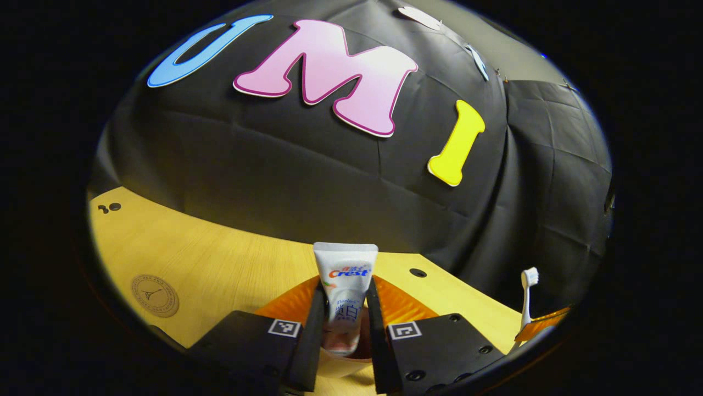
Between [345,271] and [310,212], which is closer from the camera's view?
[345,271]

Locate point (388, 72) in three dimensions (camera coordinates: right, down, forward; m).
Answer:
(0.085, -0.339, 0.299)

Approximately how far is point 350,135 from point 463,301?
507mm

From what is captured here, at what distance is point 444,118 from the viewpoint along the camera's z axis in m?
0.392

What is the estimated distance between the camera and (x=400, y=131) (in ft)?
1.212

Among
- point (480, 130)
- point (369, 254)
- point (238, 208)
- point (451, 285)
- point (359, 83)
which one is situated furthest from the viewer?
point (480, 130)

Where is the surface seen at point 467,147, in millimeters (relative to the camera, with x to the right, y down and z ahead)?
(367, -194, 445)

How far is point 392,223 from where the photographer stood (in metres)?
0.478

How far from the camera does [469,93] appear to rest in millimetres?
387

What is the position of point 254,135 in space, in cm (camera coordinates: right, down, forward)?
(-18.3, -14.0, 27.4)

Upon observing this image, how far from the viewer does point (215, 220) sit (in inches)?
13.05

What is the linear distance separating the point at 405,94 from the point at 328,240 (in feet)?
1.509

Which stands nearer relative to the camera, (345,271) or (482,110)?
(345,271)

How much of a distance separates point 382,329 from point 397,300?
1.37 inches

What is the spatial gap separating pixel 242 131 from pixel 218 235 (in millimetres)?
257

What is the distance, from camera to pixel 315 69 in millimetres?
249

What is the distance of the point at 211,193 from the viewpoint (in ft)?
0.974

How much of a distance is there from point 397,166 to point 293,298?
382 mm

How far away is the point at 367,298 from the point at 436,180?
0.449 meters

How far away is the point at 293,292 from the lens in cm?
10.4

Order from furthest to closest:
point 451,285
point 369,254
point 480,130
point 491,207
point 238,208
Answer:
point 491,207 > point 480,130 > point 451,285 > point 238,208 > point 369,254

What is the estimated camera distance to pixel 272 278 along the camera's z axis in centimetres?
25.3

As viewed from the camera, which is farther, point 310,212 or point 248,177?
point 310,212
